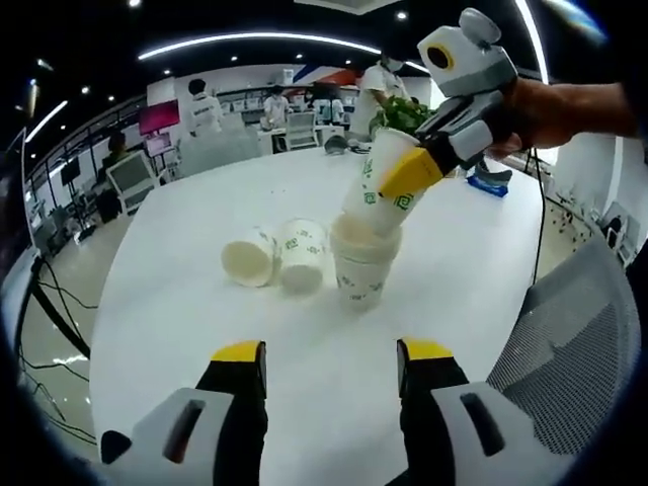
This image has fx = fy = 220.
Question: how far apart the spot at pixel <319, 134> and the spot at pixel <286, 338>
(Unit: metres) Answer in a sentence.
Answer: The spot at pixel <319, 134> and the spot at pixel <286, 338> sit about 3.347 m from each other.

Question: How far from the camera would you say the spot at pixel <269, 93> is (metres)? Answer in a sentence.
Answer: The spot at pixel <269, 93> appears at a camera distance of 3.970 m.

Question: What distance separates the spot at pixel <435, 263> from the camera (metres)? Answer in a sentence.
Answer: From where the picture was taken, the spot at pixel <435, 263> is about 0.323 m away.

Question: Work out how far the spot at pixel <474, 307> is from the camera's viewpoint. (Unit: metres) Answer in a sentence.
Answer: Along the camera's viewing axis, the spot at pixel <474, 307> is 0.242 m out.

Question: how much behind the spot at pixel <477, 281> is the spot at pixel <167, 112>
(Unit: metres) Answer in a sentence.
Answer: Along the optical axis, the spot at pixel <167, 112> lies beyond the spot at pixel <477, 281> by 1.403 m.

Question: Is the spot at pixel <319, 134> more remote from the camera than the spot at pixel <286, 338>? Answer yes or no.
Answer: Yes.

